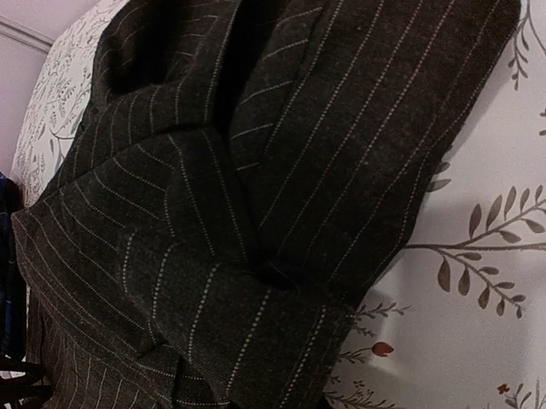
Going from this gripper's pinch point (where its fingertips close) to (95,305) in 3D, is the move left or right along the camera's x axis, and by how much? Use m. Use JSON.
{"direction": "left", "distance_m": 0.076}

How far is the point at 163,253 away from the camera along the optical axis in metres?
0.067

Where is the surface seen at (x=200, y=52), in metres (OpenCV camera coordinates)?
(-0.029, -0.060, 0.103)

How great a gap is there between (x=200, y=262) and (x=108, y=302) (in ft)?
0.222

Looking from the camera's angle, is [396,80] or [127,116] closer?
[396,80]

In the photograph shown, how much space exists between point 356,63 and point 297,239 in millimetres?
60

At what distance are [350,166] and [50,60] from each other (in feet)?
1.927

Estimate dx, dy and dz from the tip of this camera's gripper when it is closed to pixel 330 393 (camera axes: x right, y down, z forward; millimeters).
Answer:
(20, 18, -2)

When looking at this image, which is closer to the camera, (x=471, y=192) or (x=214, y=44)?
(x=471, y=192)

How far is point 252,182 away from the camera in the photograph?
0.096 meters

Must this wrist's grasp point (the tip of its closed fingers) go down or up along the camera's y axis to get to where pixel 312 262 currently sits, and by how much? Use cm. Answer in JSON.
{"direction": "up", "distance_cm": 3.4}

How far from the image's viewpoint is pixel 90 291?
102mm

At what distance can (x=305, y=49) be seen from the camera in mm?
88

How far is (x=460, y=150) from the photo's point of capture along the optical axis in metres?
0.083

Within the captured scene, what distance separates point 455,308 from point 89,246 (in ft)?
0.454

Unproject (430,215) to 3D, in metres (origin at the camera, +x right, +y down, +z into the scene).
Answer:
(0.051, 0.004, 0.085)

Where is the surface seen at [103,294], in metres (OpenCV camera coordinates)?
(-0.070, 0.038, 0.101)

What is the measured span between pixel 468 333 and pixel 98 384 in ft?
0.666

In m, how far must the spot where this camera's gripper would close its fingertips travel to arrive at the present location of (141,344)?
0.054

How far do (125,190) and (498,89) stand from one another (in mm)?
144

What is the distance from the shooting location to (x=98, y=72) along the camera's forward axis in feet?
0.433

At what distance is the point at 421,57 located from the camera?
7.7 centimetres

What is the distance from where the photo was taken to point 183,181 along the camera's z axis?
0.094 metres

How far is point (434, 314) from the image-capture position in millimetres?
79

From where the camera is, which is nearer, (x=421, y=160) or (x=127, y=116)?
(x=421, y=160)
